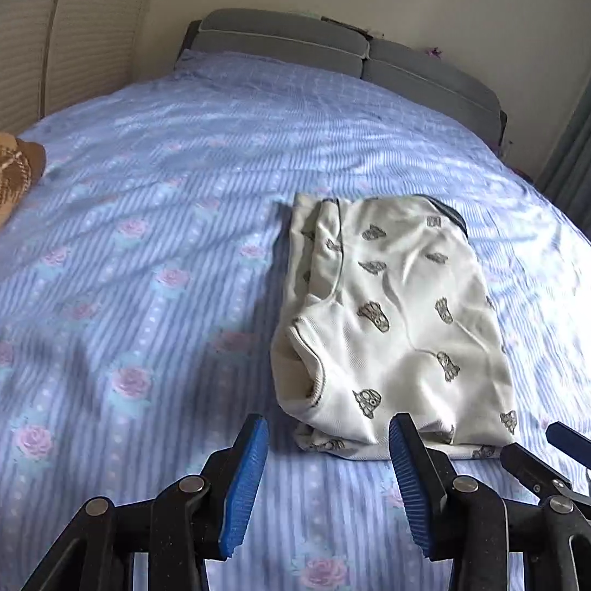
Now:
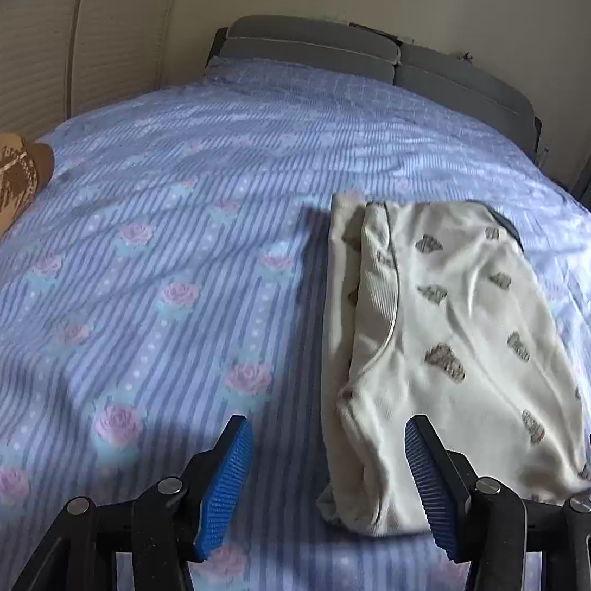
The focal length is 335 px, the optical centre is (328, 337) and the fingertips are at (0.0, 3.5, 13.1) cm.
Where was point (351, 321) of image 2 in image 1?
[304, 291]
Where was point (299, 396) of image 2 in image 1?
[273, 355]
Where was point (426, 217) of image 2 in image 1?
[373, 210]
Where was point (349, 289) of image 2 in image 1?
[304, 270]
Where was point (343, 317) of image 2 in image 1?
[297, 287]
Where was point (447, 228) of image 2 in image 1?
[391, 219]
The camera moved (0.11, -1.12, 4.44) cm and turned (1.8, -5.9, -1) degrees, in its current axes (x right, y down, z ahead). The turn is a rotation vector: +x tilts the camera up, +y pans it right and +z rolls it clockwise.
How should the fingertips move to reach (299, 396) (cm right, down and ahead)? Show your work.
Match in image 1: (273, 355)
Lens distortion: small
Corrected for the turn = (273, 355) rotated by (-1.8, 5.9, 1) degrees = (307, 365)
Disparity in y = 365 − 396 = -31 px
Pixels from centre = 365 − 337 = 28 px
Depth = (focal length × move down − pixels from centre × move ahead) / disparity = (335 × (-1.12) − 28 × 4.44) / (-31) = (-375.2 − 124.32) / (-31) = -499.52 / (-31) = 16.1 cm
Right of the camera = (x − centre x) × depth / focal length = (299 − 328) × 16.1 / 335 = -1.4 cm
Down from the camera = (y − centre y) × depth / focal length = (396 − 337) × 16.1 / 335 = 2.8 cm
Offset = (right, down, depth) − fingertips = (-1.4, 2.8, 16.1) − (0.0, 3.5, 13.1) = (-1.4, -0.7, 3.0) cm
If I closed now, would that point be between the fingertips? no
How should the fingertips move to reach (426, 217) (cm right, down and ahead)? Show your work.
Match in image 1: (373, 210)
Lens distortion: too large to triangulate
Depth ≈ 24.5 cm
Right of the camera ≈ 7.8 cm
Down from the camera ≈ -9.5 cm
Offset = (right, down, depth) − fingertips = (7.8, -9.5, 24.5) − (0.0, 3.5, 13.1) = (7.8, -13.0, 11.4) cm
If I closed now, would that point be between the fingertips? no
